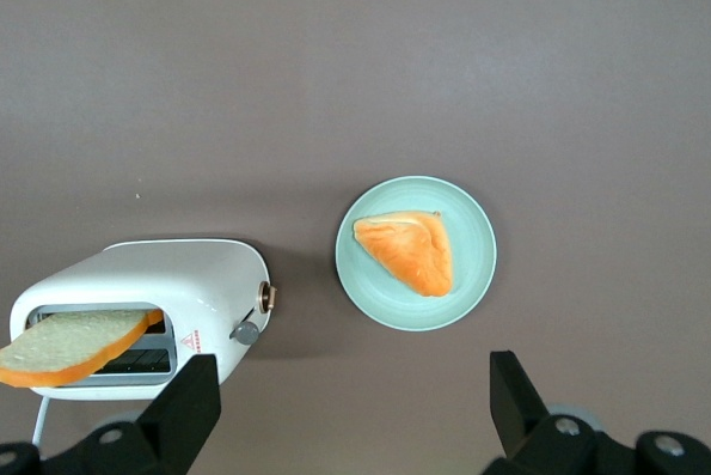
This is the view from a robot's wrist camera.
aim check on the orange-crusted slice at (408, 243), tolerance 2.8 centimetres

no

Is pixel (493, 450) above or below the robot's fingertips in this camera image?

below

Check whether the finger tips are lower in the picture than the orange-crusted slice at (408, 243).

yes

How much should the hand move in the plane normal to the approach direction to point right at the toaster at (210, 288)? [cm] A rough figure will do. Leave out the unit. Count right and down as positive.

[-17, 8]

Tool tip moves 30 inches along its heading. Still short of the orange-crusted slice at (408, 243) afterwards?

no

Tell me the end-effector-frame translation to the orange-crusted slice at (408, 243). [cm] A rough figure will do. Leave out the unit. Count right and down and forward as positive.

[3, 6, 39]

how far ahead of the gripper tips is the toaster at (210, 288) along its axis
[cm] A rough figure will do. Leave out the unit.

30

